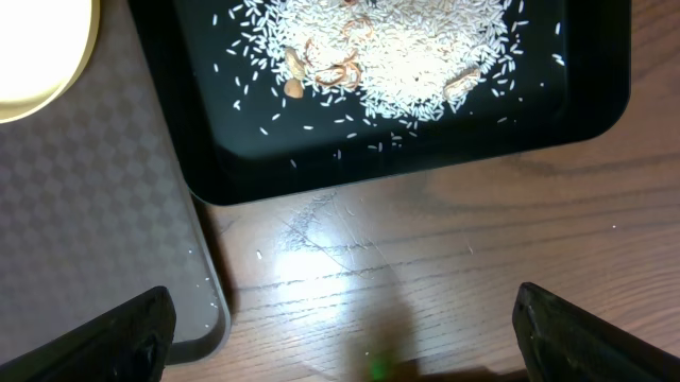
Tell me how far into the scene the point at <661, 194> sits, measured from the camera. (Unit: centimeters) The point at <661, 194> lies at roughly 25.1 centimeters from the camera.
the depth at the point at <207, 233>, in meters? From the lens, the point at <207, 233> is about 0.278 meters away.
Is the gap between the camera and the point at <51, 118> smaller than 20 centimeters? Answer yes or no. No
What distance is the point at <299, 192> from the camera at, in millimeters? The range from the camera to the point at <299, 192> is 228 millimeters.
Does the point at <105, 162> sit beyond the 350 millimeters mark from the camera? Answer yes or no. No
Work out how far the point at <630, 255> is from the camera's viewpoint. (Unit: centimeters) The point at <630, 255> is at a depth of 26.4 centimeters.
